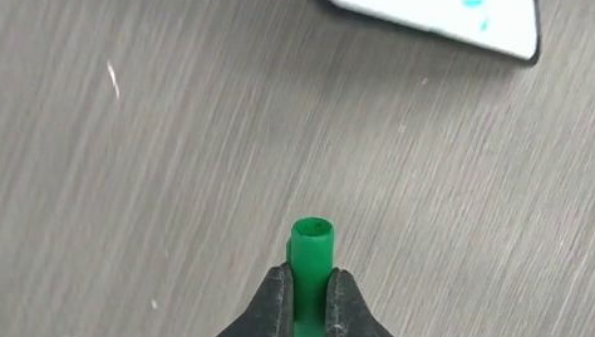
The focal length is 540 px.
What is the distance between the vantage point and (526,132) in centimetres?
35.8

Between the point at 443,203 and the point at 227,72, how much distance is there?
0.172 m

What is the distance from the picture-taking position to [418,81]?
0.368 meters

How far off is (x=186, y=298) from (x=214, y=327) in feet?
0.091

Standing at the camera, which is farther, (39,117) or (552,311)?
(39,117)

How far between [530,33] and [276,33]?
16.3 centimetres

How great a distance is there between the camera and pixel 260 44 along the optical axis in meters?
0.380

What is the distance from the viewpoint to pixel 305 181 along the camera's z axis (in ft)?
1.217

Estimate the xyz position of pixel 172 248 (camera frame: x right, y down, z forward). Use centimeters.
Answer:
(-8.7, 5.6, 37.8)

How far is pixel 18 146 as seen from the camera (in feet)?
1.294

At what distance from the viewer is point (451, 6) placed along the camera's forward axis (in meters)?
0.265

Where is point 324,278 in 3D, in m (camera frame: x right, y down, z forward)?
(0.007, 0.028, 0.135)

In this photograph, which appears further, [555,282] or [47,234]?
[47,234]

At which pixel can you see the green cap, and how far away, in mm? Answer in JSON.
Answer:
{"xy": [311, 248], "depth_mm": 134}

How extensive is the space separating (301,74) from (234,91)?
0.157ft

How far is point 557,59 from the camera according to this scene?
35.9 cm

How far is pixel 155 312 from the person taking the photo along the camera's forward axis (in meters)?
0.376

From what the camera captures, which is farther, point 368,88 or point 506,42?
point 368,88
